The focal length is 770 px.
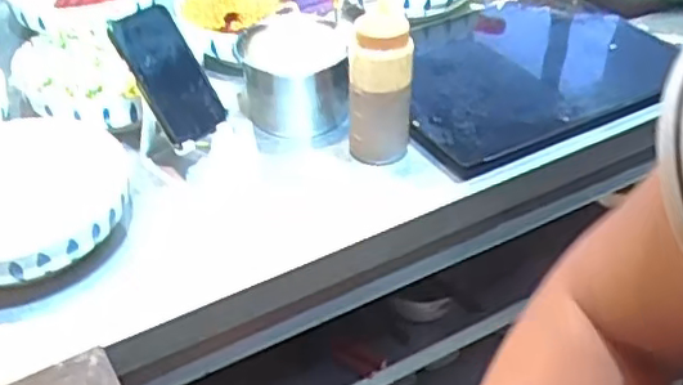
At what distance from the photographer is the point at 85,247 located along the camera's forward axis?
72.4cm

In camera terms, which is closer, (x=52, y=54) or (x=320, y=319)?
(x=320, y=319)

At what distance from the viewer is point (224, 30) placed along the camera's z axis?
1.022 m

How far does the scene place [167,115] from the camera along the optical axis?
81.2cm

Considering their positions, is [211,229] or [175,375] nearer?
[175,375]

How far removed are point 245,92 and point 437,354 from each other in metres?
0.478

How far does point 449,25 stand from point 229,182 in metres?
0.438

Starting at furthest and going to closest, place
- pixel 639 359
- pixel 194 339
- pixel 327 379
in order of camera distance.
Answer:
1. pixel 327 379
2. pixel 194 339
3. pixel 639 359

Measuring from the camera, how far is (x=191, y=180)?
34.69 inches

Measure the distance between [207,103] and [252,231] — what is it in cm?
19.5

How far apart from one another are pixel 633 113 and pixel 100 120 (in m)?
0.628

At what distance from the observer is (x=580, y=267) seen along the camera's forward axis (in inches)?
14.46

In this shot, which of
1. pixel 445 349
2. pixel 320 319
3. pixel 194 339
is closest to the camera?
pixel 194 339

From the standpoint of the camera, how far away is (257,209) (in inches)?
37.11

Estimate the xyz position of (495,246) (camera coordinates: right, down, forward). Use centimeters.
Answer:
(18.7, 6.6, 93.7)

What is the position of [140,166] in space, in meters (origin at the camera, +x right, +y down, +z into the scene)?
(-0.216, -0.028, 0.827)

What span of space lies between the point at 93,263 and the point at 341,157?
30.8cm

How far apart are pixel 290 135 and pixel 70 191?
267 mm

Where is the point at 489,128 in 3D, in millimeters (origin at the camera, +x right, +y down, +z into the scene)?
(169, -73, 883)

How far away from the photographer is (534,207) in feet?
3.041

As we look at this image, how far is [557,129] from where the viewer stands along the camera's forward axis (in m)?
0.892

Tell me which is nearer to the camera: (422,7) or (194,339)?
(194,339)

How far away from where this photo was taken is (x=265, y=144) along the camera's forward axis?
93.5 cm
